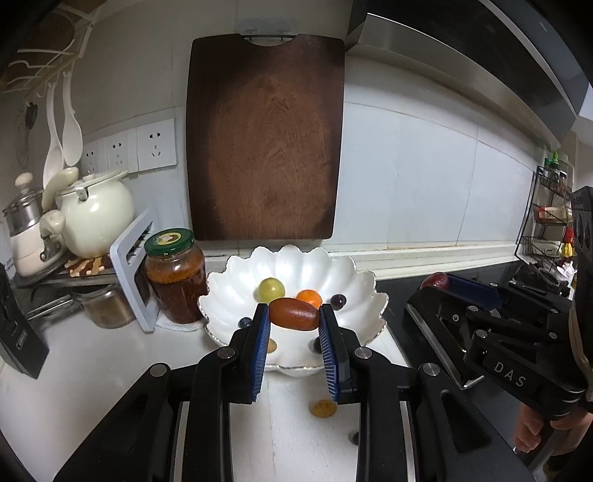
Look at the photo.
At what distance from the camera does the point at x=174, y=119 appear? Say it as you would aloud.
thirteen inches
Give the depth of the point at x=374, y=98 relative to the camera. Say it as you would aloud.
fourteen inches
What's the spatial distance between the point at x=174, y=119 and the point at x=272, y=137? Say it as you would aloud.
seven inches
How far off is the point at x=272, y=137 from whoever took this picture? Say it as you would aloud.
thirteen inches
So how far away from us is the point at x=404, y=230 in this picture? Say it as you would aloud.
twenty inches
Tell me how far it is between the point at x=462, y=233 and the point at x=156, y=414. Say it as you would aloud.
twenty-eight inches
